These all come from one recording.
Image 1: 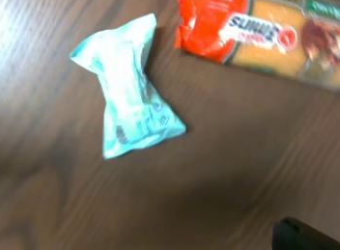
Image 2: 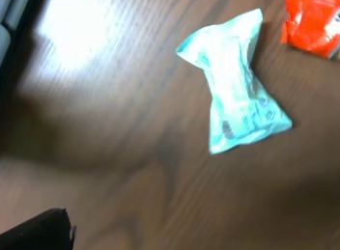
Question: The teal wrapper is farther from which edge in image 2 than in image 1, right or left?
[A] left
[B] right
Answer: A

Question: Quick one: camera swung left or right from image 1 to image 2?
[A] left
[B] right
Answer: A

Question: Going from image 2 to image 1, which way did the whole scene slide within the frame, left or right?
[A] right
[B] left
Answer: B

